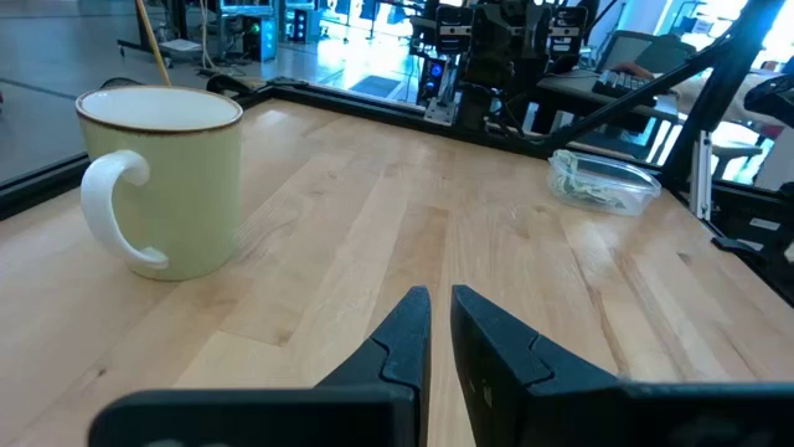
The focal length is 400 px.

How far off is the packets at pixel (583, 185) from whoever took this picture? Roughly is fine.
Around 563 mm.
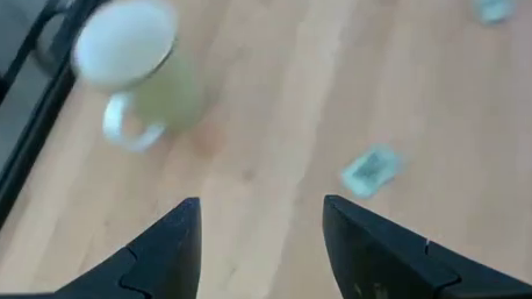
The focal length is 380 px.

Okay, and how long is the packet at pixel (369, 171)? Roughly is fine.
It comes to about 54 mm.
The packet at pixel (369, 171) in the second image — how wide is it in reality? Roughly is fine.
I'd put it at 33 mm.
